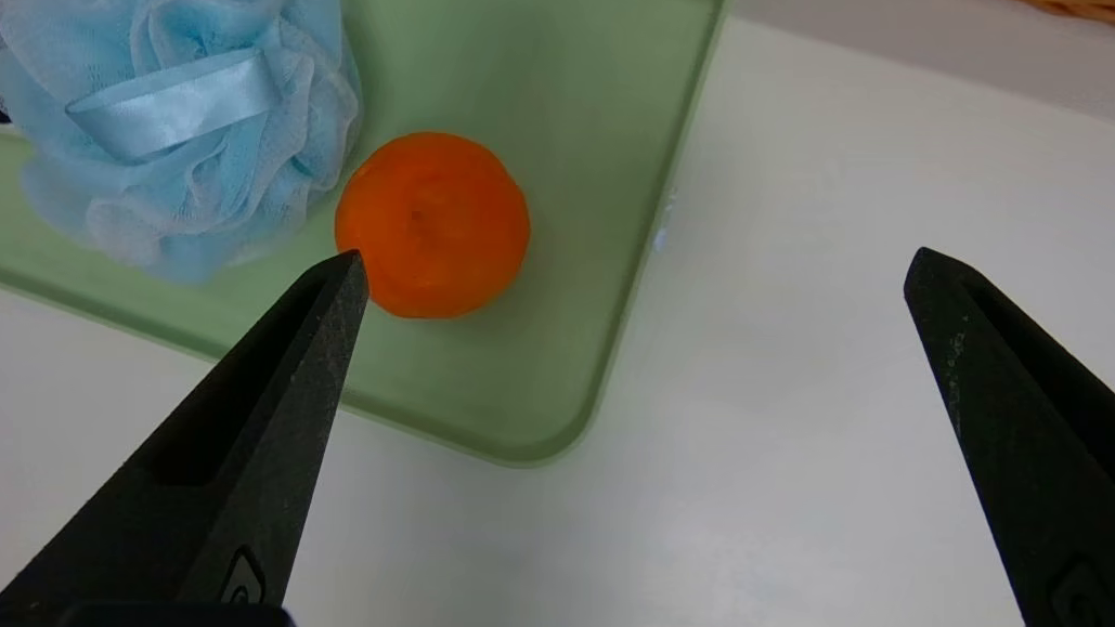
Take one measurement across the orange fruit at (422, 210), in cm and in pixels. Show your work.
Physical size ≈ 6.8 cm
Endpoints: (380, 149), (486, 302)
Size in the image = √((486 - 380)² + (302 - 149)²) = 186 px
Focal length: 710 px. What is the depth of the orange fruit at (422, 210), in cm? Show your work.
Depth = focal length × physical size / size in the image = 710 × 6.8 / 186 = 26.0 cm
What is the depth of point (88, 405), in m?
0.33
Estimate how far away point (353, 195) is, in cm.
25.6
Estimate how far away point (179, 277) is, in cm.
27.1
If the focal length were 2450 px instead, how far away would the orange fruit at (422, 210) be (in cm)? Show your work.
Depth = focal length × physical size / size in the image = 2450 × 6.8 / 186 = 89.6 cm
